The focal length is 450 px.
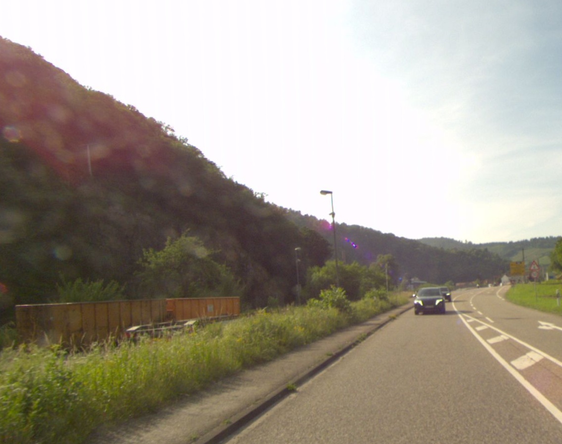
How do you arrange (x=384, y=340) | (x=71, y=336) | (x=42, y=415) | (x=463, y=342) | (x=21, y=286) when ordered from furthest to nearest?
(x=21, y=286), (x=71, y=336), (x=384, y=340), (x=463, y=342), (x=42, y=415)

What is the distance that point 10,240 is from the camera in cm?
9192

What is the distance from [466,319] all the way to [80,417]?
747 inches

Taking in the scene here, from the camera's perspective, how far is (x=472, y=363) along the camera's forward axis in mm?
9009

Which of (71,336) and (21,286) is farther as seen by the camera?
(21,286)

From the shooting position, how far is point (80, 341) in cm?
2338

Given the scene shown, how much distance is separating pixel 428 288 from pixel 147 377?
24462 millimetres

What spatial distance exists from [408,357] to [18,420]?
25.2 ft

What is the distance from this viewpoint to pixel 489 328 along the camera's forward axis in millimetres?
16112

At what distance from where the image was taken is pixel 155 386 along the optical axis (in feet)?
24.8

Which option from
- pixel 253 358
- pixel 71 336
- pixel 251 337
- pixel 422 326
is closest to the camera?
pixel 253 358

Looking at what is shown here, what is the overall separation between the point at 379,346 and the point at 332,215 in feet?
55.4

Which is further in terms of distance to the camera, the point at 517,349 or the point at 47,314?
the point at 47,314

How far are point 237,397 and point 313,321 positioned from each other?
922 cm

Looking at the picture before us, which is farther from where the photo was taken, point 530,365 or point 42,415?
point 530,365

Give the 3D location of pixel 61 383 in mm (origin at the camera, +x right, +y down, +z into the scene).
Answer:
(-2380, 1893, 6004)

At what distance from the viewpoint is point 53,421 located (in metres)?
5.61

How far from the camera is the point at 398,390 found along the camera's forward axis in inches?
279

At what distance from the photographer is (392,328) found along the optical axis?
725 inches

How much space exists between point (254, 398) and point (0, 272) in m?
91.1

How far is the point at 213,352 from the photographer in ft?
31.7

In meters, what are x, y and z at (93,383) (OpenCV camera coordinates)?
(-2.24, 2.08, 6.49)

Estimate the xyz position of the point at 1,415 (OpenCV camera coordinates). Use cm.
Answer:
(-245, 183, 495)
